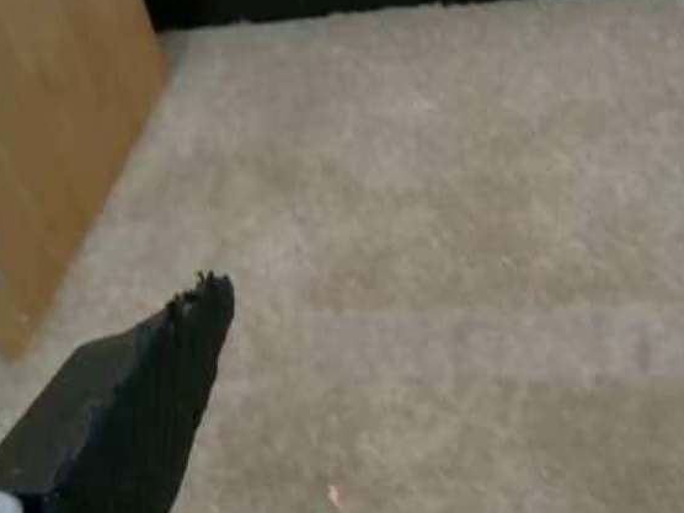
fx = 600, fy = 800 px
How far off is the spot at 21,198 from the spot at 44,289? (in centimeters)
5.7cm.
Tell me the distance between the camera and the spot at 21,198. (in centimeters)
51.4cm.
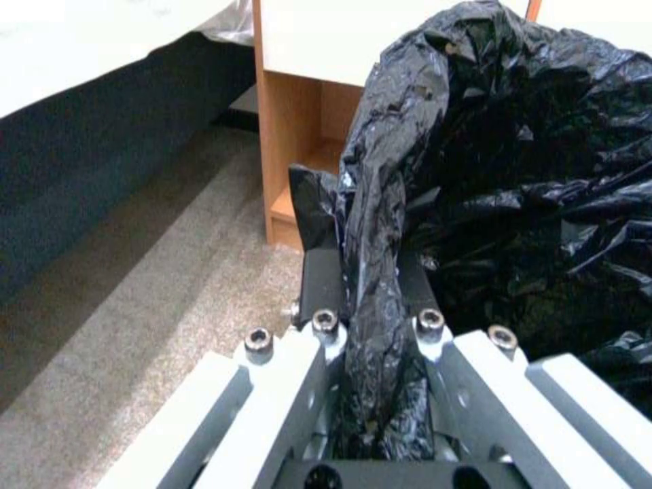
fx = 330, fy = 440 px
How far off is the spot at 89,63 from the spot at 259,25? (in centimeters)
25.6cm.
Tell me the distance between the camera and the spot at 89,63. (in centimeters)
30.9cm.
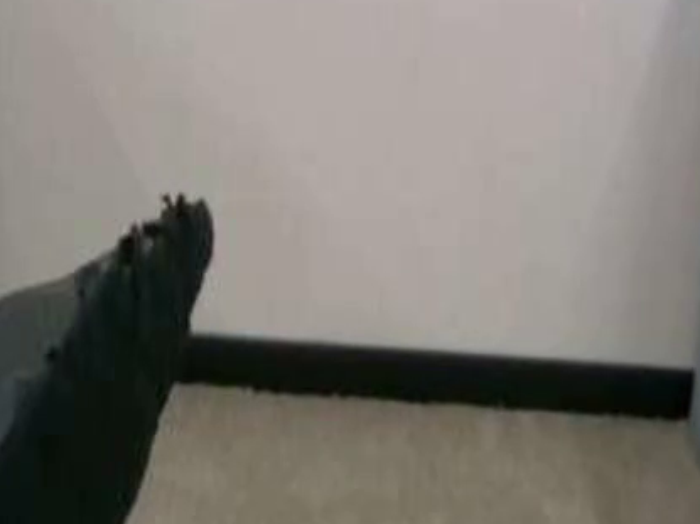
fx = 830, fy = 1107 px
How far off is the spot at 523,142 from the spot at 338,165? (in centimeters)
21.0cm.
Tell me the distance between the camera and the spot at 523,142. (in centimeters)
91.3cm.
